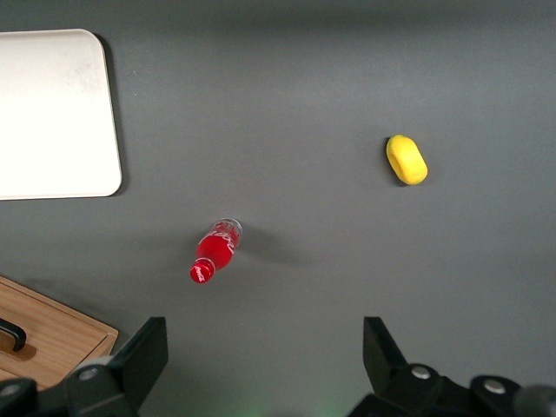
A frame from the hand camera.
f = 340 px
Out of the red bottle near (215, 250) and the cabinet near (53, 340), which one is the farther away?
Farther: the cabinet
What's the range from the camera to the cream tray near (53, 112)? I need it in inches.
I'd say 22.0 inches.
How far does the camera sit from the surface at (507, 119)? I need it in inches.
About 22.1 inches from the camera.
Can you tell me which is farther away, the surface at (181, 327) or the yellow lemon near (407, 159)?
The surface at (181, 327), by depth.
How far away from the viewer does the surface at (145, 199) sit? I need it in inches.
Approximately 23.3 inches.
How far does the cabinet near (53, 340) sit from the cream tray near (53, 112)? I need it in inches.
Roughly 15.3 inches in a straight line.
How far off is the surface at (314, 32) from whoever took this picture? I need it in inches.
The depth is 21.1 inches.
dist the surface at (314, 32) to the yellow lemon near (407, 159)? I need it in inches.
Straight line: 9.9 inches.
